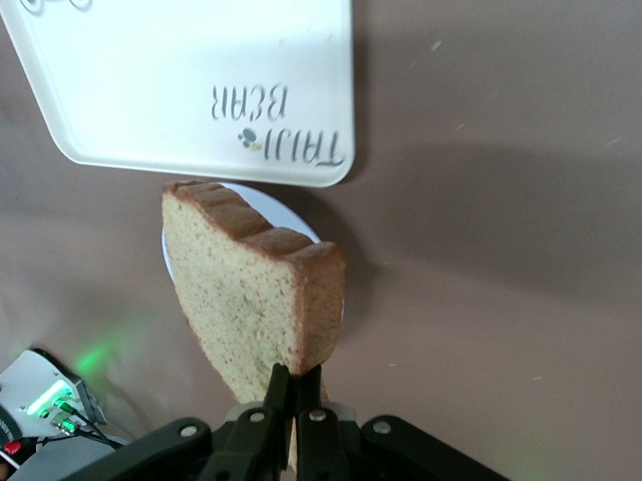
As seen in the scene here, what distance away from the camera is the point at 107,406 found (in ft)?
2.817

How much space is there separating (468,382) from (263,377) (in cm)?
31.4

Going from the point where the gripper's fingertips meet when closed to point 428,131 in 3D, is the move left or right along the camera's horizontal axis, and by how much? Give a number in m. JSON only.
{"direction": "right", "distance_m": 0.093}

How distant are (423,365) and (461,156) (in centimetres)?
23.3

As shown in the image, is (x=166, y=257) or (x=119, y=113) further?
(x=166, y=257)

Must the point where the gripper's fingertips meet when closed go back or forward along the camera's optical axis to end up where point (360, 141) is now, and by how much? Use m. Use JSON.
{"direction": "forward", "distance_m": 0.165}

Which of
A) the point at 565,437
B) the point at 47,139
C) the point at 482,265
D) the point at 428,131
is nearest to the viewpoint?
the point at 428,131

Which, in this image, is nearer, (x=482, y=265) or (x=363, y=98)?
(x=363, y=98)

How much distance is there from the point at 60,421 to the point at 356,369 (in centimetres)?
76.6

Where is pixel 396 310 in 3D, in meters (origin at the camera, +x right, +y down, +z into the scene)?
(0.076, 0.070, 0.399)

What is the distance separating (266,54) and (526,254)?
27.2cm

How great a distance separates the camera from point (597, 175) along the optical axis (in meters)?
0.272

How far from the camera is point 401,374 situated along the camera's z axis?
0.440 m

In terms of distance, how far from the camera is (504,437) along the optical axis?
425 mm

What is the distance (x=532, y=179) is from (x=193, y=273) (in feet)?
0.826

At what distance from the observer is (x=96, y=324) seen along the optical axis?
26.98 inches

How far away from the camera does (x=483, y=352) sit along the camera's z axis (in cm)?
38.2

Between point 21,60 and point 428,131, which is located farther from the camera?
point 21,60

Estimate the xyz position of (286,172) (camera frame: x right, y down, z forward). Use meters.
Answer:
(-0.035, -0.065, 0.366)

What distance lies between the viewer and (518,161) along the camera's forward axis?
288 millimetres

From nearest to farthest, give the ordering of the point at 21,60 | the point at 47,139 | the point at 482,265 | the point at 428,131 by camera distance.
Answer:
1. the point at 428,131
2. the point at 482,265
3. the point at 21,60
4. the point at 47,139

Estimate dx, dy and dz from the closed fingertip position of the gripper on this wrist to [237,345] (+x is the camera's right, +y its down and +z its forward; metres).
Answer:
(-0.027, -0.014, 0.007)

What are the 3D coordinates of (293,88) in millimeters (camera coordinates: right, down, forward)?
(-25, -130, 327)

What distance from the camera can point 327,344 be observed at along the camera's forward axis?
0.145 metres

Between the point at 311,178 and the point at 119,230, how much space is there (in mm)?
316

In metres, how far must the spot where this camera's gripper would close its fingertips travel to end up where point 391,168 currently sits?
0.217

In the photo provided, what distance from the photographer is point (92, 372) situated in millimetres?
797
